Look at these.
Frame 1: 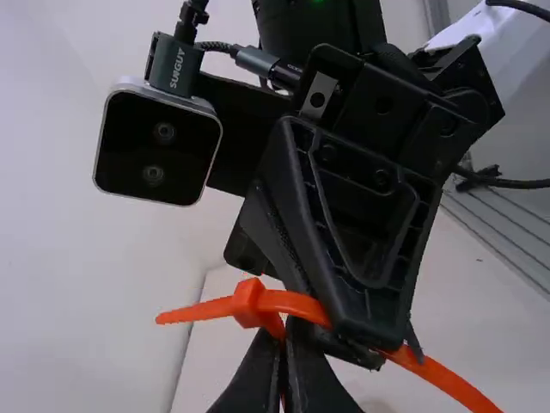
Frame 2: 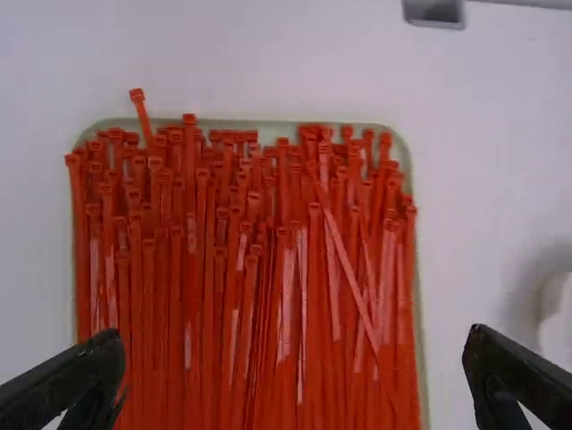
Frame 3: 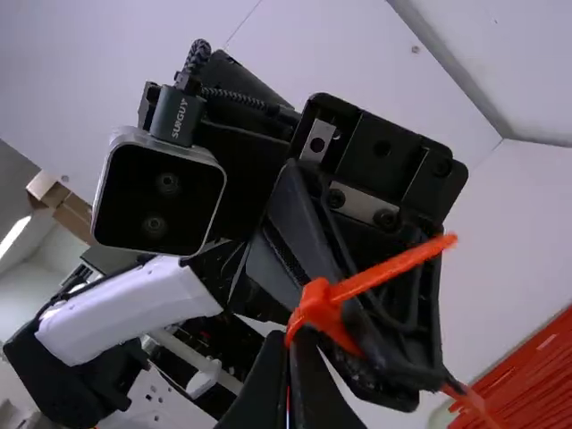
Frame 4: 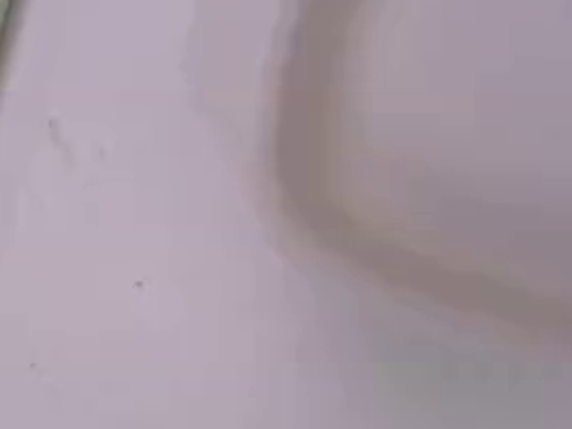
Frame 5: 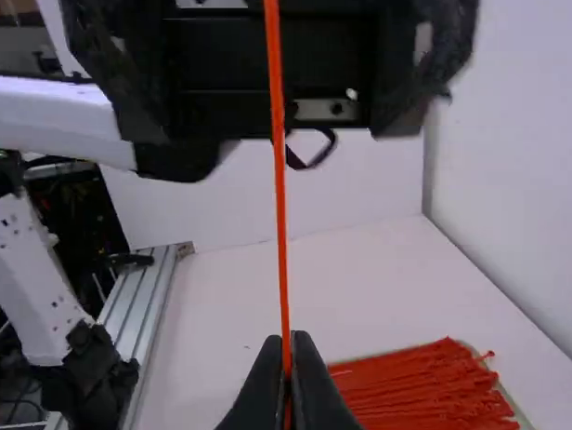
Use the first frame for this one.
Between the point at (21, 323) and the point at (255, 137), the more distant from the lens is the point at (21, 323).
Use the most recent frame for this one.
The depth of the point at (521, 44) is fifty-nine centimetres.
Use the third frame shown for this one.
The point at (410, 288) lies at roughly ten centimetres from the camera.
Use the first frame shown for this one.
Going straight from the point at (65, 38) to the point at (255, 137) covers eighty-eight centimetres.
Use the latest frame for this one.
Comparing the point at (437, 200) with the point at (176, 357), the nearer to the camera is the point at (176, 357).
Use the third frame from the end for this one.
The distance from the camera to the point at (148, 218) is thirteen centimetres.
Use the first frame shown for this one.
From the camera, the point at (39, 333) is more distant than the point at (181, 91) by thirty-three centimetres.
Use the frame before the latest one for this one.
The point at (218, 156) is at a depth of twenty-nine centimetres.
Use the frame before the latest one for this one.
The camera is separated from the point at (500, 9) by twenty-eight centimetres.
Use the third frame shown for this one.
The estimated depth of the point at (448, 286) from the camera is sixty-five centimetres.
